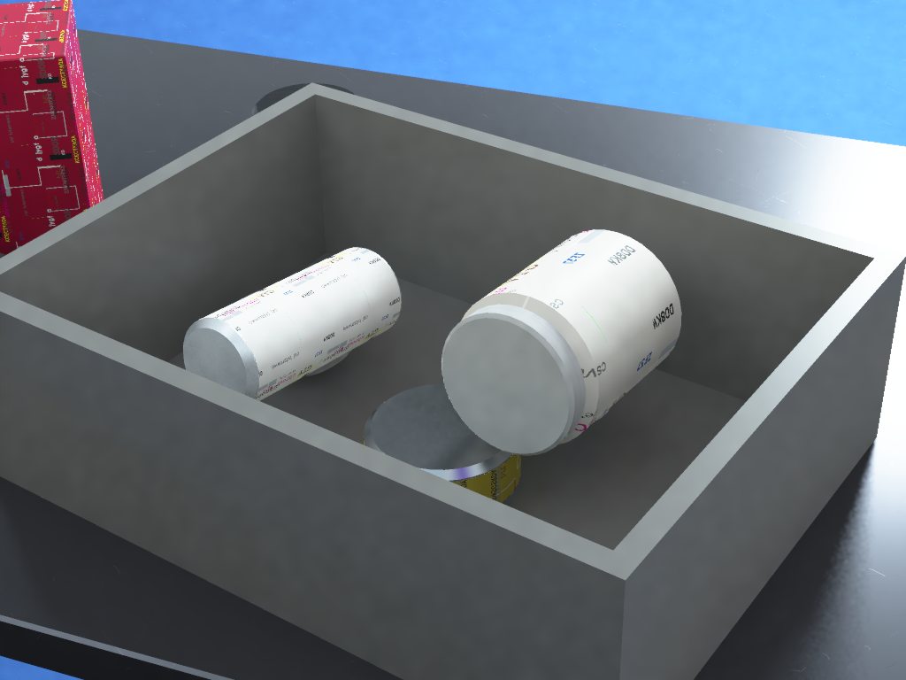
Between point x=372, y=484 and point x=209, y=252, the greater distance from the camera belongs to point x=209, y=252.
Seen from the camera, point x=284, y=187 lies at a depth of 1003 mm.
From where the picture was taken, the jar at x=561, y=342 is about 766 mm away.
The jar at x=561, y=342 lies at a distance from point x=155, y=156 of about 532 mm.
